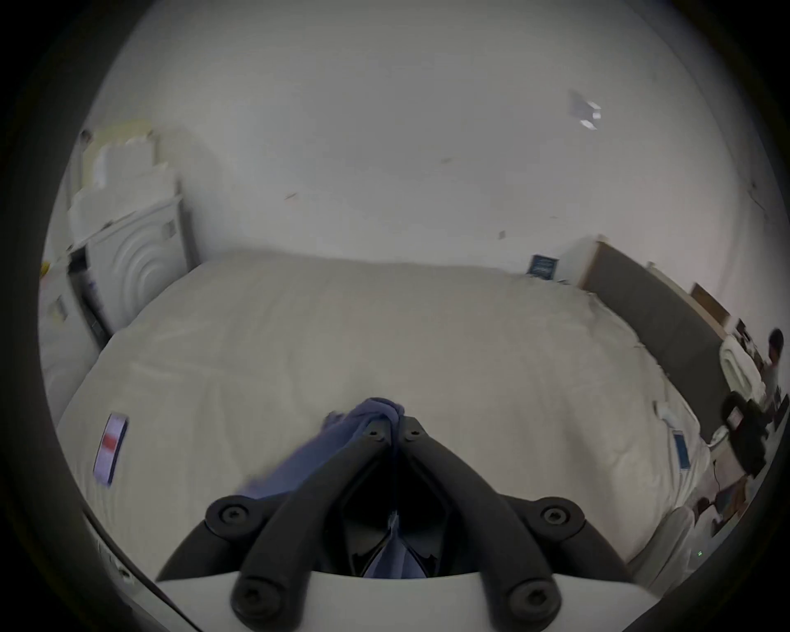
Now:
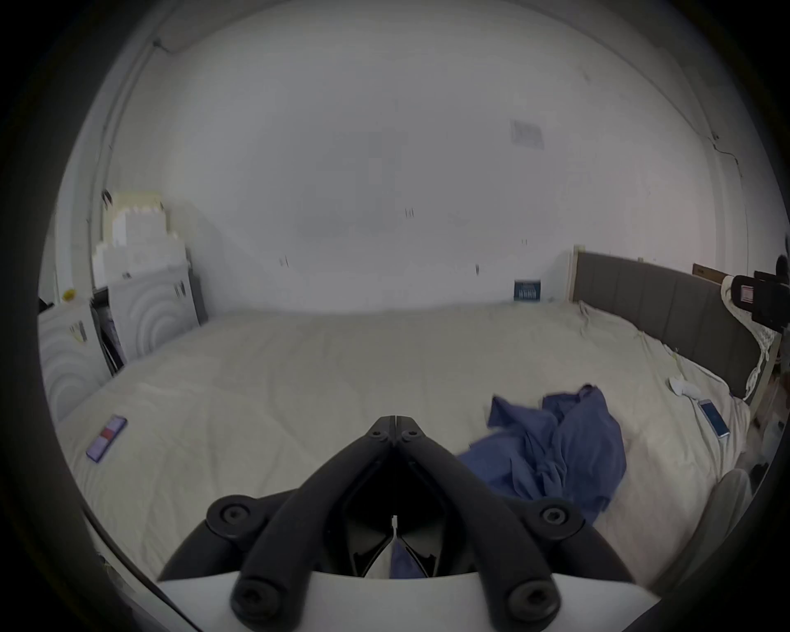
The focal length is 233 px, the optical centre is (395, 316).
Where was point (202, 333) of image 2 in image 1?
[196, 284]
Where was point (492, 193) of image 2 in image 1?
[532, 162]
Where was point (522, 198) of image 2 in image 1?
[561, 176]
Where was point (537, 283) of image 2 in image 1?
[554, 261]
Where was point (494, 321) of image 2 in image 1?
[512, 299]
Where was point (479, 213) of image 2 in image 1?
[514, 179]
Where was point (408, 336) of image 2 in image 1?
[430, 306]
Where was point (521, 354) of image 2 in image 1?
[539, 346]
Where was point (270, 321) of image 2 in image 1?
[272, 266]
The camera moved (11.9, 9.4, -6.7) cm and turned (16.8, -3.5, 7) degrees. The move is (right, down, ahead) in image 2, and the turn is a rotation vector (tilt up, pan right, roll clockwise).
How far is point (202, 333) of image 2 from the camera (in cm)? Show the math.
Same point in image 1: (196, 284)
Lens distortion: too large to triangulate
Estimated depth ≈ 78.4 cm
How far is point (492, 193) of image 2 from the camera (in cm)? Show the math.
Same point in image 1: (532, 162)
Lens distortion: too large to triangulate
Estimated depth ≈ 100.2 cm
